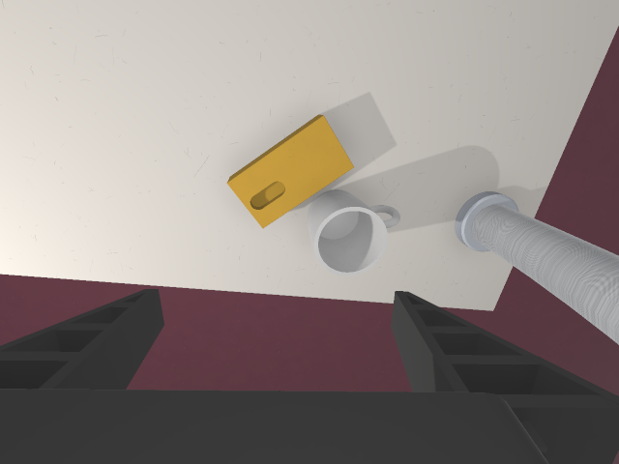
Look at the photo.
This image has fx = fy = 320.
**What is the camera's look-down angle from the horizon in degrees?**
Roughly 67°

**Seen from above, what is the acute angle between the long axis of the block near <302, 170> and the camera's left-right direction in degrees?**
Roughly 33°

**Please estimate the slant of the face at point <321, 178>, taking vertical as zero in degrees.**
Roughly 90°

